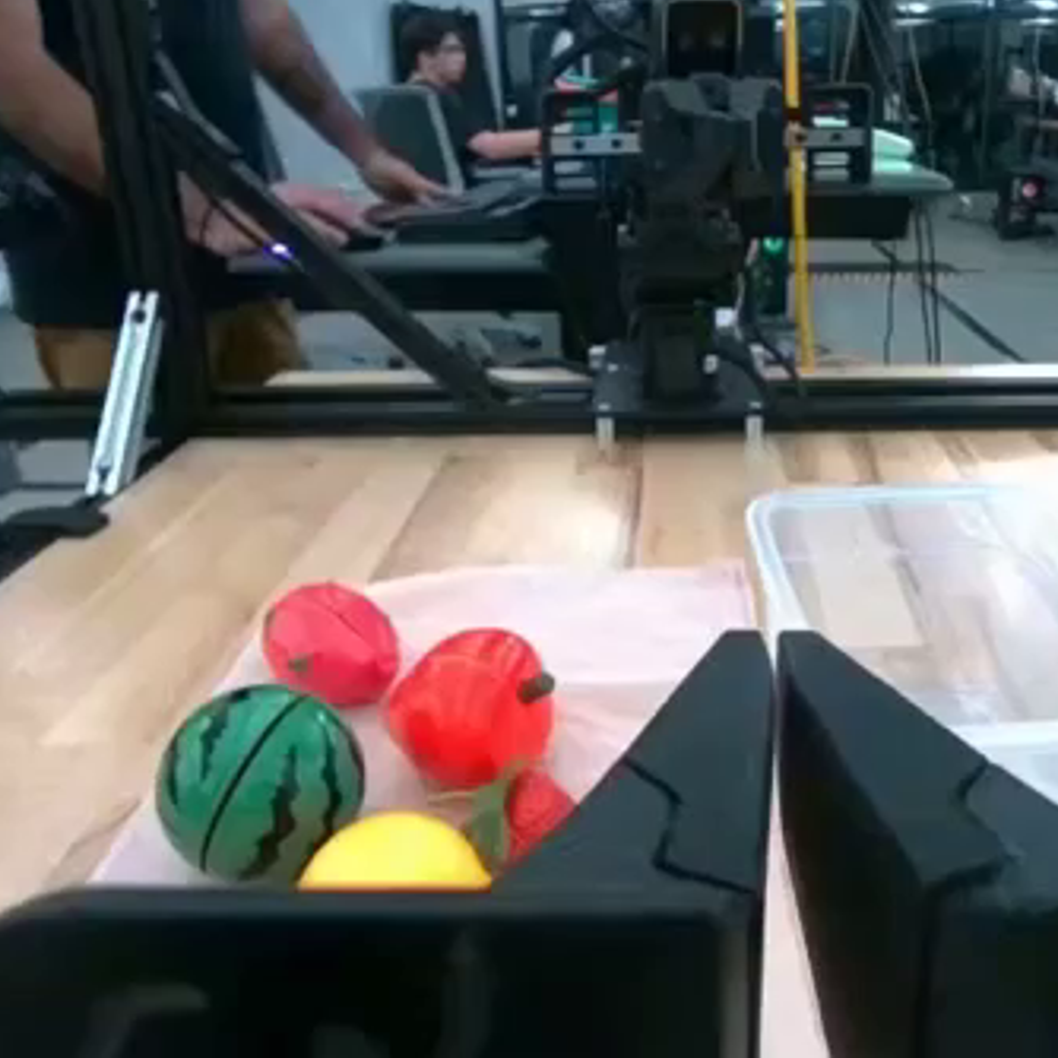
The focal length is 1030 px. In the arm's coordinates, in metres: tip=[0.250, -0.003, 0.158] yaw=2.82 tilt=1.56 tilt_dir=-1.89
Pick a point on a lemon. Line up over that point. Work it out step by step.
Lemon: pixel (400, 850)
Going straight down, the gripper lands: below the image
Error right in the image ≈ -0.091 m
Error up in the image ≈ 0.134 m
Image right, in the arm's axes = (cos(yaw), sin(yaw)) = (cos(2.82), sin(2.82)) = (-0.949, 0.316)
Image up, in the arm's axes = (-sin(yaw), cos(yaw)) = (-0.316, -0.949)
Move = error right × image right + error up × image up = -0.091 × (-0.949, 0.316) + 0.134 × (-0.316, -0.949) = (0.044, -0.156) m
Target = tip + move = (0.250, -0.003) + (0.044, -0.156) = (0.294, -0.159) m
Distance to move = √(0.044² + (-0.156)²) = 0.162 m
Lined up to begin with (within 0.02 m)? 0.162 ≥ 0.02, so no
